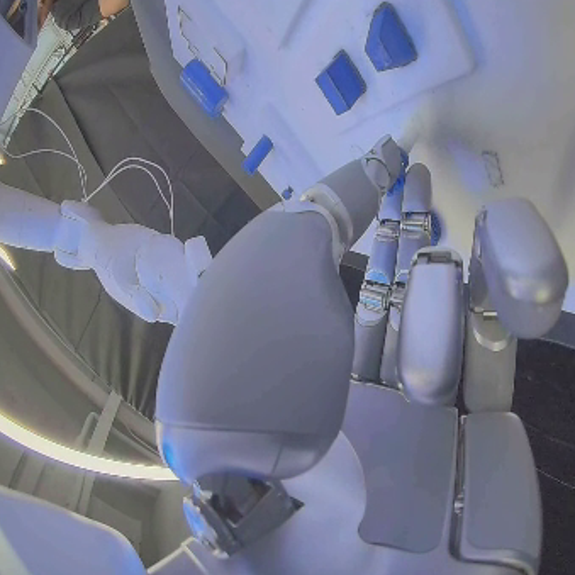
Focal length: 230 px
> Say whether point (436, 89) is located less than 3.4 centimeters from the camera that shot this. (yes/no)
no
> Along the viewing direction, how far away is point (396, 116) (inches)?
4.2 inches
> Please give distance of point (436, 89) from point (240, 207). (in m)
1.190 meters
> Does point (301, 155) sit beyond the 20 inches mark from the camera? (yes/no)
no
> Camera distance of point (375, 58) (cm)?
6.5 centimeters
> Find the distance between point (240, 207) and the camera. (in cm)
119.1 centimeters
